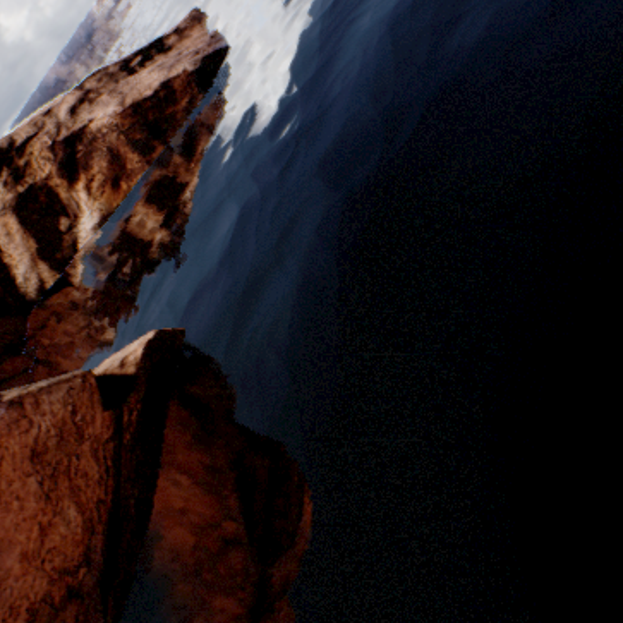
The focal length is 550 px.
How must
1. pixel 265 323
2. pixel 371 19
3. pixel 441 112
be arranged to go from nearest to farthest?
1. pixel 441 112
2. pixel 265 323
3. pixel 371 19

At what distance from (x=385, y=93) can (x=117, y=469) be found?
17.2 meters

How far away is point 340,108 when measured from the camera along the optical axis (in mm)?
24303

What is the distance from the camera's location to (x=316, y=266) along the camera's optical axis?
20.0 m

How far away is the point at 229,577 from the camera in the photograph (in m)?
16.6

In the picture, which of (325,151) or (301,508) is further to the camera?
(325,151)

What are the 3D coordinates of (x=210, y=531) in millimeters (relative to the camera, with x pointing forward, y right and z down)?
(18242, -2993, 6739)

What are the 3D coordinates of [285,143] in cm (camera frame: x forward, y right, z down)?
(2725, -118, -846)

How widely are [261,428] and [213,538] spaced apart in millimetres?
3458

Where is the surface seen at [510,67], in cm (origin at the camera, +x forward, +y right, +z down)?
(1639, 641, -783)

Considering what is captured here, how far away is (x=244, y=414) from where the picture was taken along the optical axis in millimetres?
19573

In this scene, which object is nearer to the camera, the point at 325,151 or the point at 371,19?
the point at 325,151

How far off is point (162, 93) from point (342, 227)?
3067 centimetres

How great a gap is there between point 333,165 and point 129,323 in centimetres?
1619

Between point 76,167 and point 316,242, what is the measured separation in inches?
1337

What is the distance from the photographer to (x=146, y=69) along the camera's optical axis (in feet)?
166

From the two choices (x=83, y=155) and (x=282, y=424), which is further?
(x=83, y=155)

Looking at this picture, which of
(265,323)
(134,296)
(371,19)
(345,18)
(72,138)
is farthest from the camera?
(72,138)

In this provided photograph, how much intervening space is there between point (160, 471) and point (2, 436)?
6.17m

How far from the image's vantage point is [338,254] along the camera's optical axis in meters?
19.2

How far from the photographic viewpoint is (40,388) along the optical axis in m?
19.1

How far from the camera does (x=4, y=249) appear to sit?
51552mm

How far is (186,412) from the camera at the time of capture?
2277 cm
